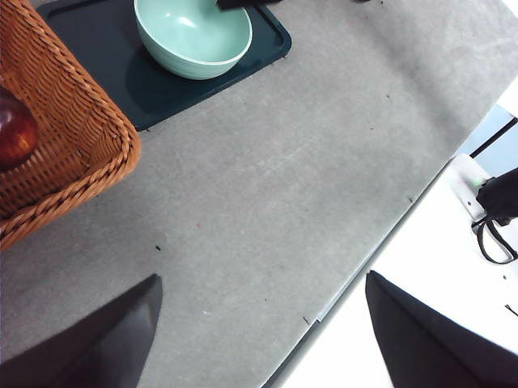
Should the camera pan left to bring the wicker basket near [89, 145] to the centre of the shot?
A: yes
B: no
-> A: yes
Should someone behind the camera, looking the same way, grab the red apple near [19, 127] with their right or left hand to avoid reaching across their body?
A: right
B: left
-> B: left
